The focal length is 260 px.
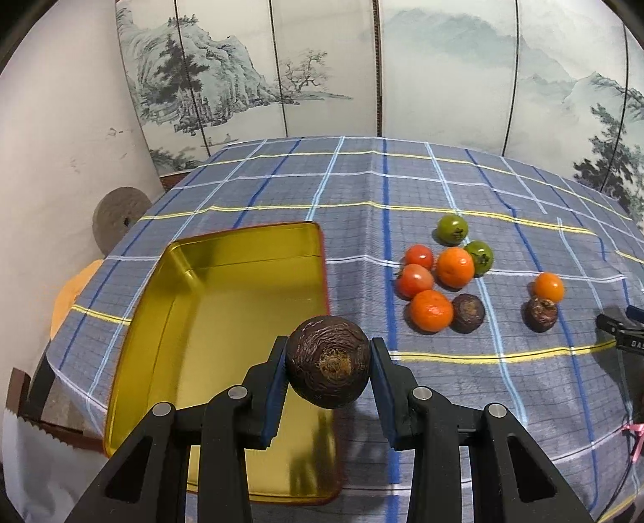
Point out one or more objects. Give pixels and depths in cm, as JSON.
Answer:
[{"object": "dark brown wrinkled fruit", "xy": [328, 362], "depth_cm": 9.6}, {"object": "open gold tin", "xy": [227, 328], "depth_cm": 22.8}]

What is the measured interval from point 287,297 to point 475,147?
926 mm

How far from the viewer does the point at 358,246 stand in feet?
0.943

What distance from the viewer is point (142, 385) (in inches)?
6.76

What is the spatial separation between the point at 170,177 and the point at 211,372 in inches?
66.56

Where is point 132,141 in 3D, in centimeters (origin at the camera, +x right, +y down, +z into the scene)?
(-122.7, -79.7, 120.3)

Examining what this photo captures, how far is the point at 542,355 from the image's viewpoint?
0.543 ft

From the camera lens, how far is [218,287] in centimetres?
26.5

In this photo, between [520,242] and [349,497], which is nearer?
[349,497]

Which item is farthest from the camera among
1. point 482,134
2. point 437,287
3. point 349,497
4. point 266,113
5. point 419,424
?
point 266,113

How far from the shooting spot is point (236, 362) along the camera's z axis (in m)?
0.202

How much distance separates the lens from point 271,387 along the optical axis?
0.266ft

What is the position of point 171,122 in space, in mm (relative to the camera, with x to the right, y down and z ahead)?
(-873, -818, 1149)

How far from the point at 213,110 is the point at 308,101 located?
53.6 cm

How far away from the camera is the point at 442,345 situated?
7.71 inches

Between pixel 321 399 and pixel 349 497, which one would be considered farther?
pixel 349 497

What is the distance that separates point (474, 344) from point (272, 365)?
186 millimetres

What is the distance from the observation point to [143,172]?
1.353 m
